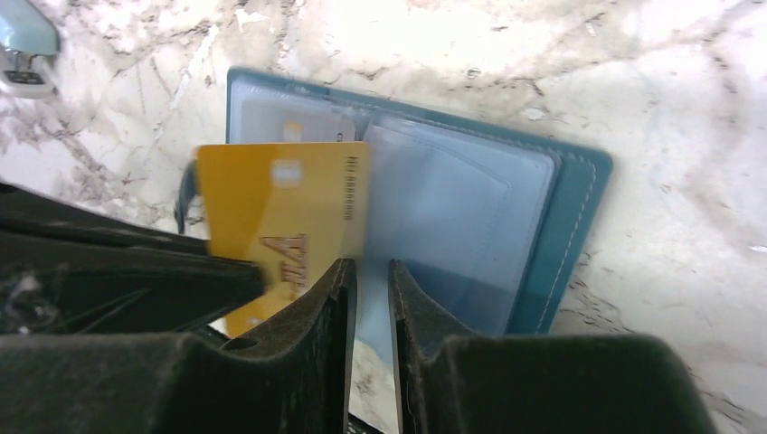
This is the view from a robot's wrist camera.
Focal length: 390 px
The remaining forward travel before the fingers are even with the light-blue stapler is 0.175 meters.
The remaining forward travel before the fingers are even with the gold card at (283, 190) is 0.014 meters.
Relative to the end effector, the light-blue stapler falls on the left.
